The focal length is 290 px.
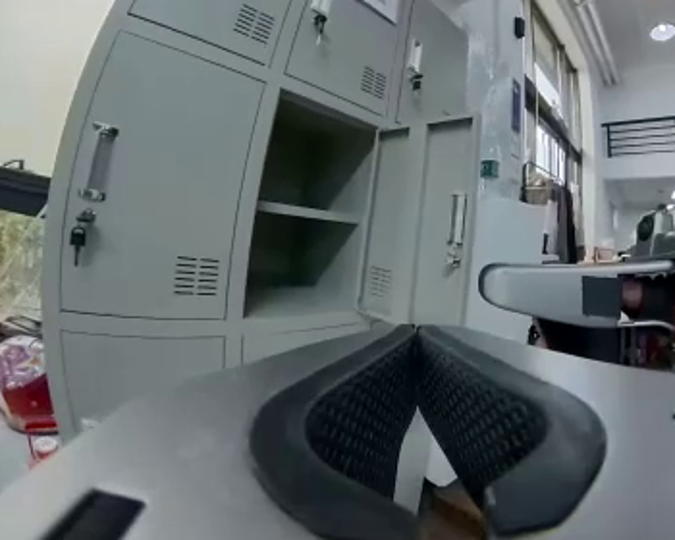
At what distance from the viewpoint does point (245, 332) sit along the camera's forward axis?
0.54 meters

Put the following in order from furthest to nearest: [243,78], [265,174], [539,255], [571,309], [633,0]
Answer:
1. [633,0]
2. [539,255]
3. [265,174]
4. [243,78]
5. [571,309]

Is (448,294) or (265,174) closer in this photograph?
(448,294)

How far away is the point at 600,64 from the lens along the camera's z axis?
10.829 feet

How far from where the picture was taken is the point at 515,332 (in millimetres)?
997

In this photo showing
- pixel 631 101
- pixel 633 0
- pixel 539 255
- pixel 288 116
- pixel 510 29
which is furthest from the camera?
pixel 631 101

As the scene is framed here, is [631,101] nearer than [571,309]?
No

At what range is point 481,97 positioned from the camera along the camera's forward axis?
2.824ft

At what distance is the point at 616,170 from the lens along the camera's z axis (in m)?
3.80

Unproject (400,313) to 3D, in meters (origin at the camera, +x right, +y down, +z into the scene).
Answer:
(0.118, 0.087, 0.570)

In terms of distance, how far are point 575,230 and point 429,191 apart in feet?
7.68

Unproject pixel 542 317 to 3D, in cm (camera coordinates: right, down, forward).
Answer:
(10.4, 3.1, 13.2)

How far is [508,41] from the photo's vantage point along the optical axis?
1584mm

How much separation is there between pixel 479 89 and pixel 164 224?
1.08m

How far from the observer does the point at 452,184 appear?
48.1cm

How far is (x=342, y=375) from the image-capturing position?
8.6cm

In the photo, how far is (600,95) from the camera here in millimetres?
3769

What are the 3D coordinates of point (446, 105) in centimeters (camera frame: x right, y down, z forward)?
(30.6, -47.1, 70.5)

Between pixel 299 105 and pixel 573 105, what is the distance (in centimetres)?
611.3

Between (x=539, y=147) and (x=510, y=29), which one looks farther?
(x=539, y=147)

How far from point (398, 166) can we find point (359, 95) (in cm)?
18.4

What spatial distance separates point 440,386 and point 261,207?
510mm

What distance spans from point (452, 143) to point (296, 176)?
0.55 m
